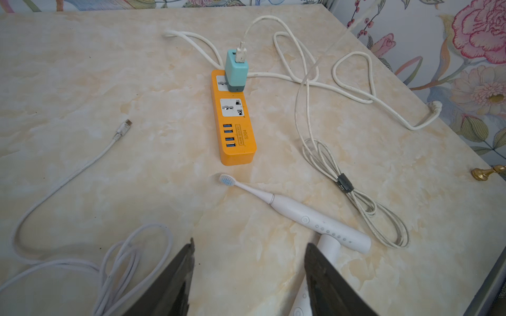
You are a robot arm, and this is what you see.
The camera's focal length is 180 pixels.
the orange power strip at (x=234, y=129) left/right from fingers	23 millimeters to the left
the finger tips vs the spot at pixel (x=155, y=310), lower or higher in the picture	higher
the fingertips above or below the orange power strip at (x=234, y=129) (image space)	below
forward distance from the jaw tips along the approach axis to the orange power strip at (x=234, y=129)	183 millimeters
